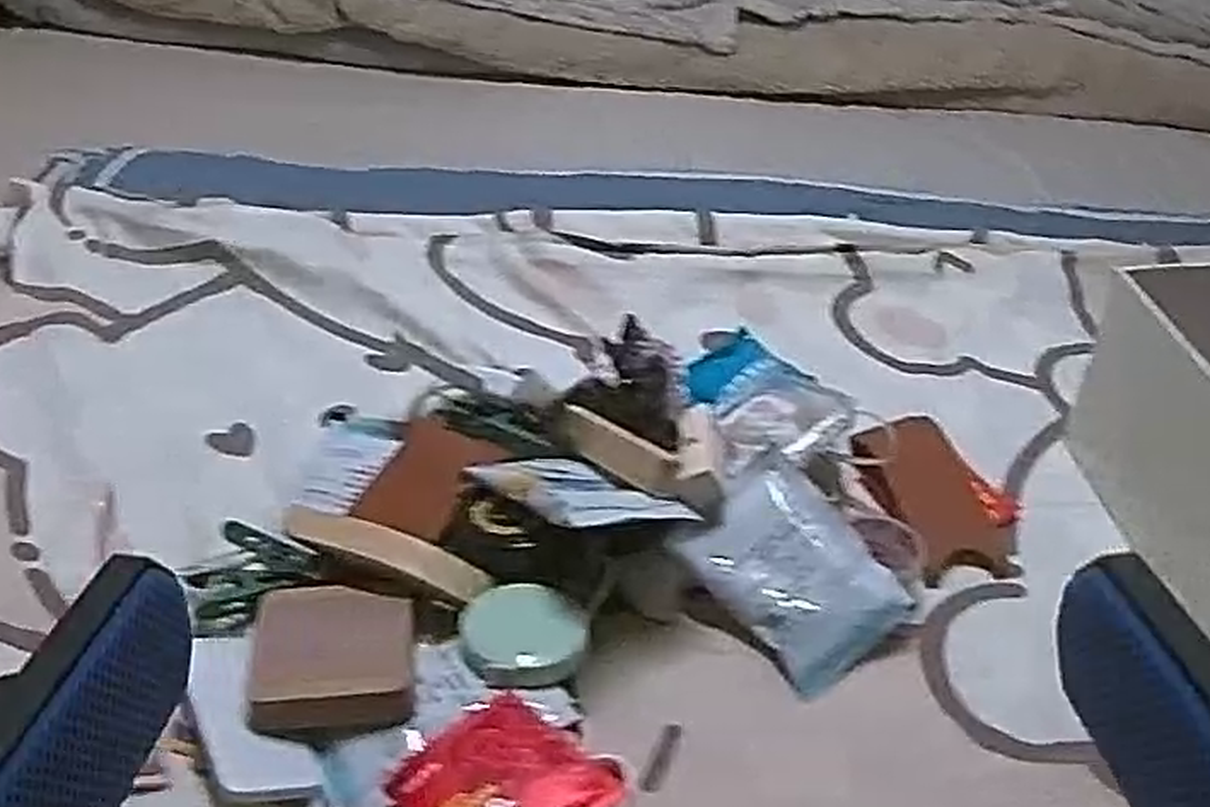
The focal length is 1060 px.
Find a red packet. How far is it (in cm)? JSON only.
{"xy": [516, 787], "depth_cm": 33.9}
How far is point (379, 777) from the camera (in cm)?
34.4
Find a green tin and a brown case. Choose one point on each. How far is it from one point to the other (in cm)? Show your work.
Green tin: at (521, 628), depth: about 40.2 cm
Brown case: at (326, 659), depth: about 37.5 cm
Offset across the image: about 7.3 cm
Depth offset = 40.2 - 37.5 = 2.7 cm
Total distance = sqrt(offset across the image^2 + depth offset^2) = sqrt(7.3^2 + 2.7^2) = 7.8 cm
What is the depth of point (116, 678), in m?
0.087
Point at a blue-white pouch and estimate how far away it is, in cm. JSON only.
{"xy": [794, 577], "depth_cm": 43.3}
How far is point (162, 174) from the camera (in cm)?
71.2
